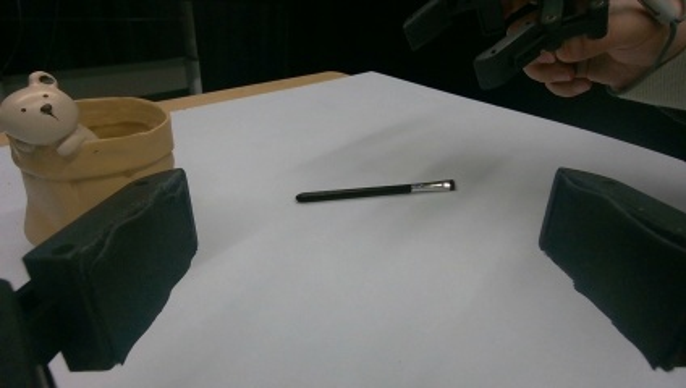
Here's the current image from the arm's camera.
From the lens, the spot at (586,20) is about 19.8 cm away.
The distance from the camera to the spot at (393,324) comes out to 19.1 cm.
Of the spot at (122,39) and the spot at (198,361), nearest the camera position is the spot at (198,361).
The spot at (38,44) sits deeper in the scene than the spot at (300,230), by 116.7 cm.
